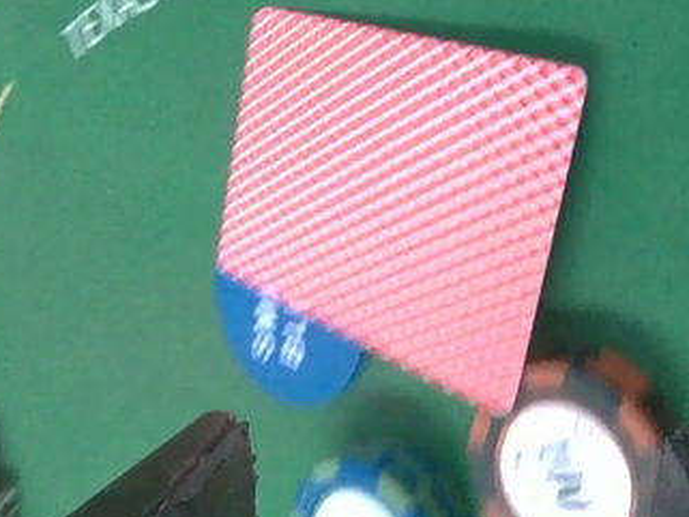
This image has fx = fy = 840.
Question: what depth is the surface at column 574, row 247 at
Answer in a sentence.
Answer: That's 14.8 centimetres.

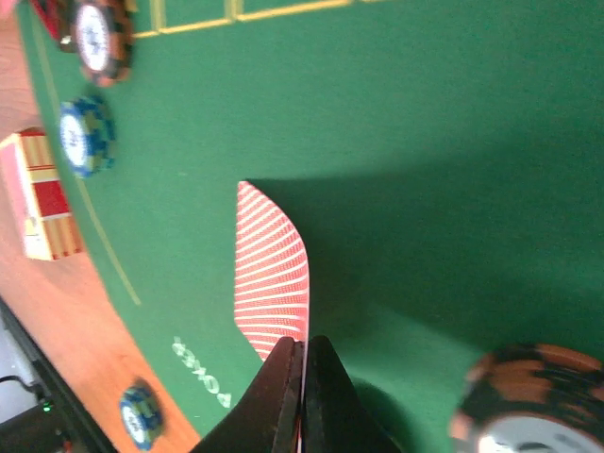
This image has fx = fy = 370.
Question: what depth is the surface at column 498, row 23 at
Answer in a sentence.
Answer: That's 7.1 centimetres.

